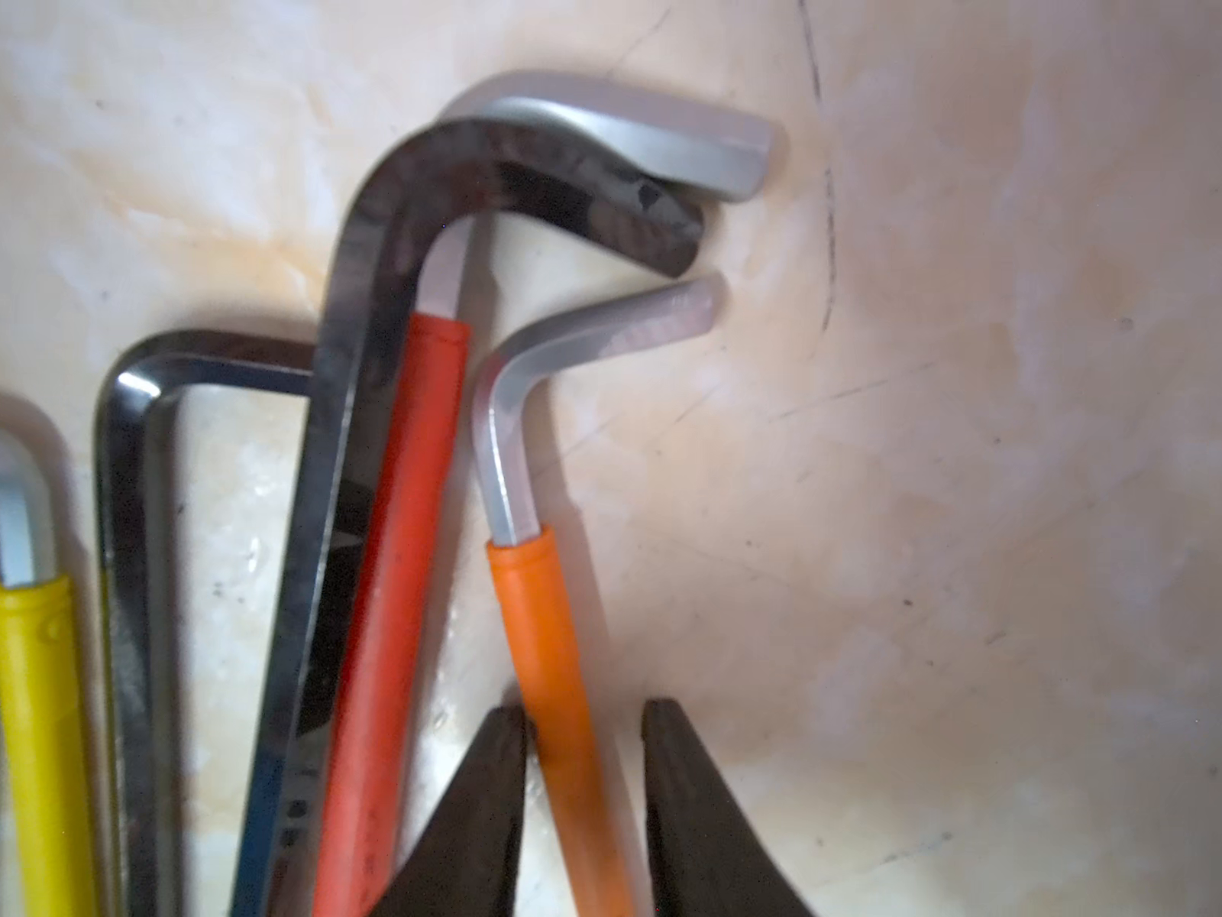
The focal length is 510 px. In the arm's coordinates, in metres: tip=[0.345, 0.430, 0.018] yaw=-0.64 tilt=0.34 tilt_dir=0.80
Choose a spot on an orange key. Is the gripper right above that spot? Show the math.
Orange key: pixel (544, 626)
Going straight down, the gripper lands at: (600, 752)
Error right in the picture ≈ -0.010 m
Error up in the picture ≈ 0.025 m
Picture right, in the arm's axes = (cos(yaw), sin(yaw)) = (cos(-0.64), sin(-0.64)) = (0.802, -0.597)
Picture up, in the arm's axes = (-sin(yaw), cos(yaw)) = (0.597, 0.802)
Move = error right × picture right + error up × picture up = -0.010 × (0.802, -0.597) + 0.025 × (0.597, 0.802) = (0.007, 0.026) m
New position = tip + move = (0.345, 0.430) + (0.007, 0.026) = (0.352, 0.456) m
Distance to move = √(0.007² + 0.026²) = 0.027 m
Lined up (within 0.02 m)? 0.027 ≥ 0.02, so no
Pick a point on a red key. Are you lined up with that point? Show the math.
Red key: pixel (395, 557)
Going straight down, the gripper lands at: (600, 752)
Error right in the picture ≈ -0.033 m
Error up in the picture ≈ 0.036 m
Picture right, in the arm's axes = (cos(yaw), sin(yaw)) = (cos(-0.64), sin(-0.64)) = (0.802, -0.597)
Picture up, in the arm's axes = (-sin(yaw), cos(yaw)) = (0.597, 0.802)
Move = error right × picture right + error up × picture up = -0.033 × (0.802, -0.597) + 0.036 × (0.597, 0.802) = (-0.005, 0.049) m
New position = tip + move = (0.345, 0.430) + (-0.005, 0.049) = (0.340, 0.479) m
Distance to move = √((-0.005)² + 0.049²) = 0.049 m
Lined up (within 0.02 m)? 0.049 ≥ 0.02, so no
